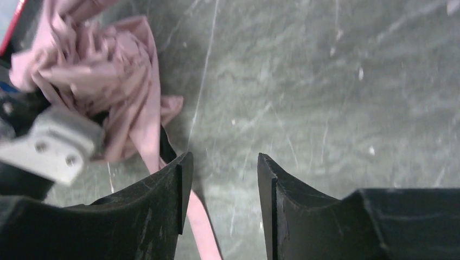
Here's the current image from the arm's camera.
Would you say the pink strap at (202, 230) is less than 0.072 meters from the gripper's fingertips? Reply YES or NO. NO
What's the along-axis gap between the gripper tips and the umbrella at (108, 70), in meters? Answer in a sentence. The remaining forward travel before the fingers are even with the umbrella at (108, 70) is 0.092 meters.
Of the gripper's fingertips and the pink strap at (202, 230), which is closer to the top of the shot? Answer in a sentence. The gripper's fingertips are closer to the top edge than the pink strap at (202, 230).
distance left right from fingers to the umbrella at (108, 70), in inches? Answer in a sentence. The left/right gap between the gripper fingers and the umbrella at (108, 70) measures 4.2 inches left.
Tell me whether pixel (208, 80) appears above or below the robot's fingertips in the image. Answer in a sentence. In the image, pixel (208, 80) is above the robot's fingertips.
